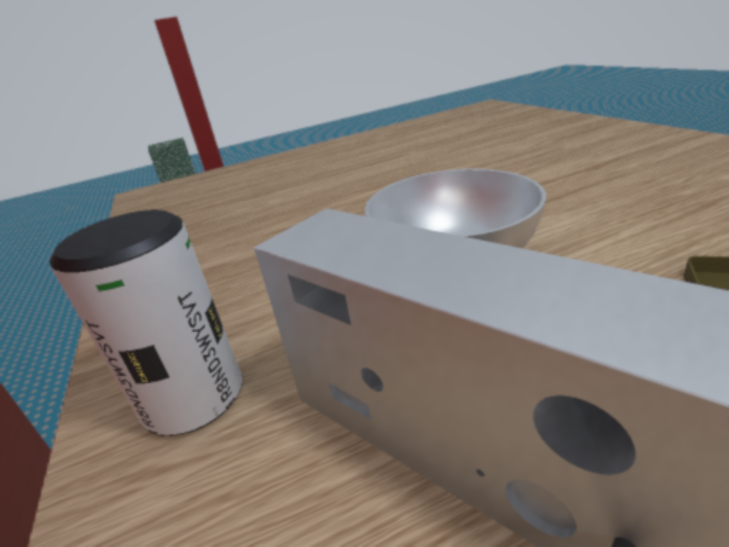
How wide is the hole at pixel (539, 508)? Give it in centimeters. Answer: 2.8
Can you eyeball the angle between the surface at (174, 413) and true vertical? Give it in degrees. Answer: 0
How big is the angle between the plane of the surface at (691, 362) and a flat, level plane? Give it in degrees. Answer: 0
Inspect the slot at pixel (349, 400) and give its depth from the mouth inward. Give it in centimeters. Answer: 0.4
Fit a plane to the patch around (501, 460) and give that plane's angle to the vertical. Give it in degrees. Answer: 0
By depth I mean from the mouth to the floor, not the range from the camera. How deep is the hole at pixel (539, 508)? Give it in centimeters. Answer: 0.4
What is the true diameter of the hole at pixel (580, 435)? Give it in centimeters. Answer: 3.1
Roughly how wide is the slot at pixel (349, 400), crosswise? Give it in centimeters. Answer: 1.1
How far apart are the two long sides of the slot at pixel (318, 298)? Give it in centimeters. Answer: 1.6
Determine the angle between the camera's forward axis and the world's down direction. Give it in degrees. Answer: 60
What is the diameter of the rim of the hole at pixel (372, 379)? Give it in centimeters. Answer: 1.4
